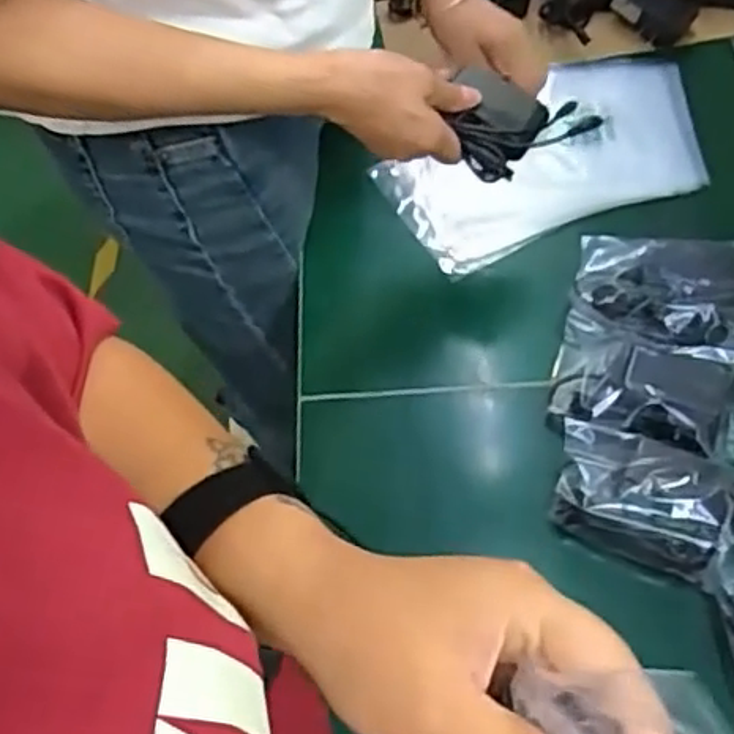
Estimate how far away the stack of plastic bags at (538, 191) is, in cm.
77.4
